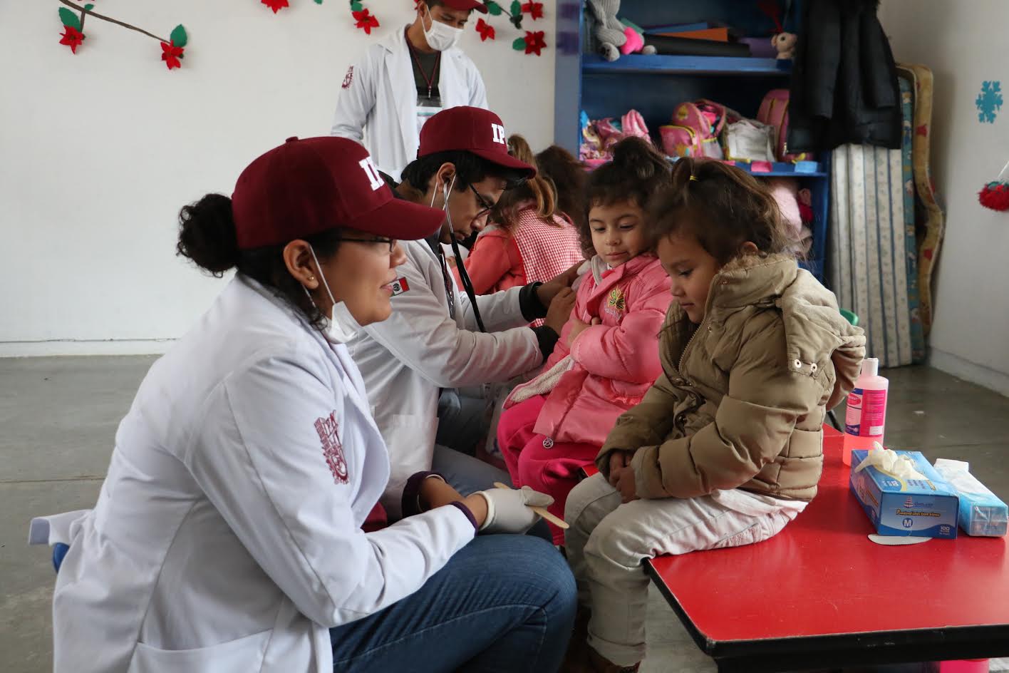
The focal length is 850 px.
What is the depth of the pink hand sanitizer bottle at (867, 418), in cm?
189.0
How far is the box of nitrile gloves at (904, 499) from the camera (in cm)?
141.2
